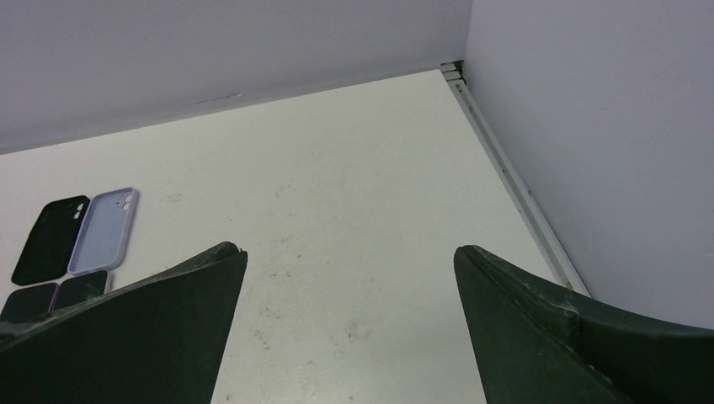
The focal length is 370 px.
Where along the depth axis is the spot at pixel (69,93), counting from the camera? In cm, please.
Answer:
Maybe 68.1 cm.
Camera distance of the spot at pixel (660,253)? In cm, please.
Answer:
About 35.1 cm.
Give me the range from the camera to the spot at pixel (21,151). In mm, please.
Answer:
Close to 712 mm.
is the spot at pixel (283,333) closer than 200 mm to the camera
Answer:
nope
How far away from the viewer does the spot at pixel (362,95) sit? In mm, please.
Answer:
Somewhere near 704 mm.
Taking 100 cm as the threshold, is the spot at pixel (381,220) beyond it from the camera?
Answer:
nope
